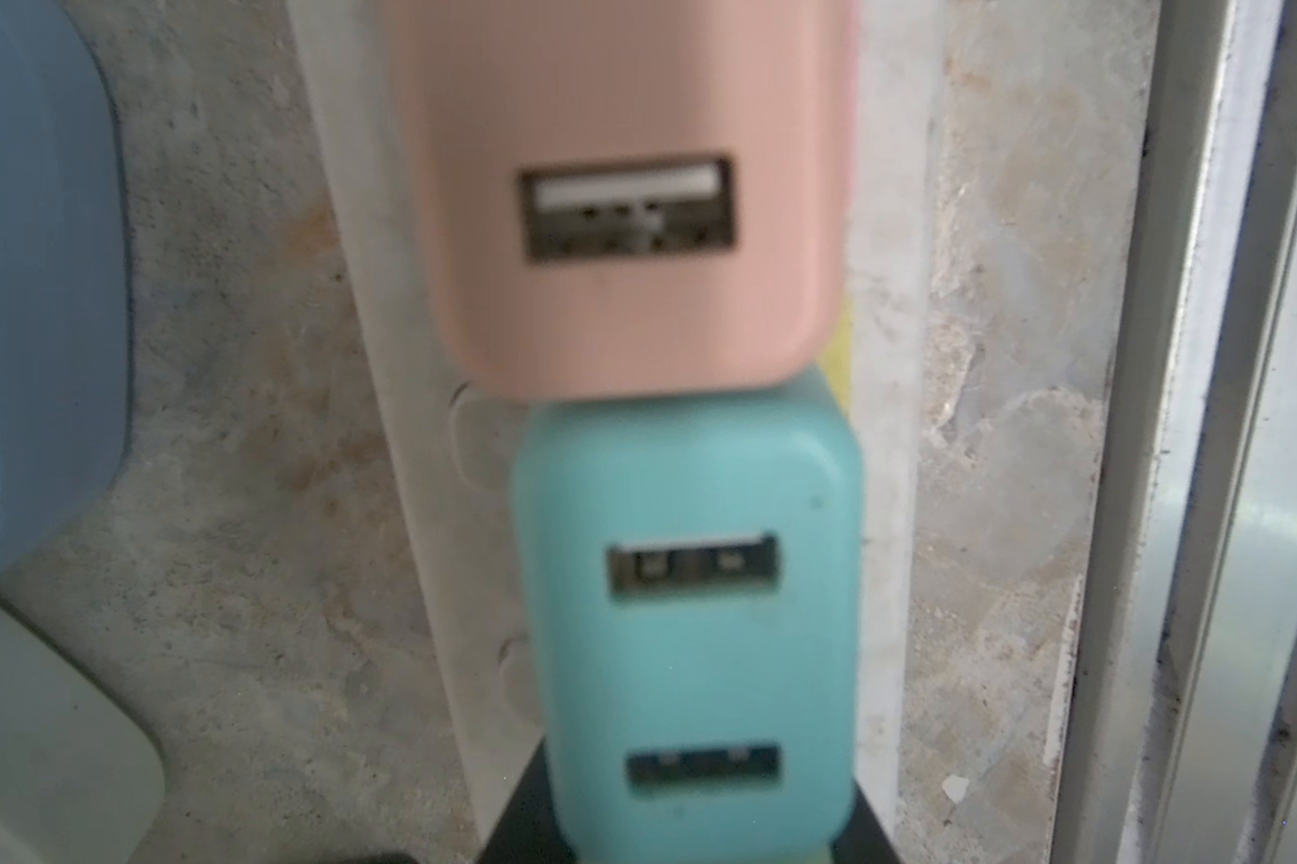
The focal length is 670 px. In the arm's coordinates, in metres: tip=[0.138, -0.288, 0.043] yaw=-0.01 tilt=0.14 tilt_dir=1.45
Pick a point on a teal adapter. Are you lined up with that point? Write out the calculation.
Teal adapter: at (685, 503)
Spot straight below the gripper: (666, 541)
Error right in the image: about -0.001 m
Error up in the image: about 0.053 m
Image right, in the arm's axes = (cos(yaw), sin(yaw)) = (cos(-0.01), sin(-0.01)) = (1.000, -0.010)
Image up, in the arm's axes = (-sin(yaw), cos(yaw)) = (0.010, 1.000)
Move = error right * image right + error up * image up = -0.001 * (1.000, -0.010) + 0.053 * (0.010, 1.000) = (0.000, 0.053) m
Target = tip + move = (0.138, -0.288) + (0.000, 0.053) = (0.138, -0.235) m
Distance to move = sqrt(0.000^2 + 0.053^2) = 0.053 m
Lined up (within 0.02 m)? 0.053 >= 0.02, so no
